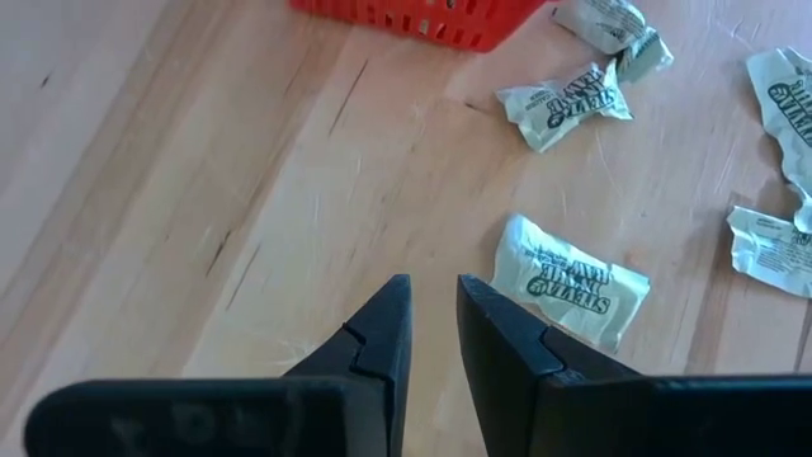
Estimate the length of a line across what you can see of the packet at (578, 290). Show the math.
Physical span: about 5.8 cm
Endpoints: (498, 250), (632, 317)
Span in pixels = sqrt((632 - 498)^2 + (317 - 250)^2) = 150 px
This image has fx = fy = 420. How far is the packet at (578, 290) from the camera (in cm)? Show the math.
Depth = focal length * physical span / span in pixels = 420 * 5.8 / 150 = 16.2 cm
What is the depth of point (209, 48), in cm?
16.8
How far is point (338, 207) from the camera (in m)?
0.161
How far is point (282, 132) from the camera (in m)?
0.164
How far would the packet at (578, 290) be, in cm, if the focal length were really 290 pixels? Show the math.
Depth = focal length * physical span / span in pixels = 290 * 5.8 / 150 = 11.2 cm
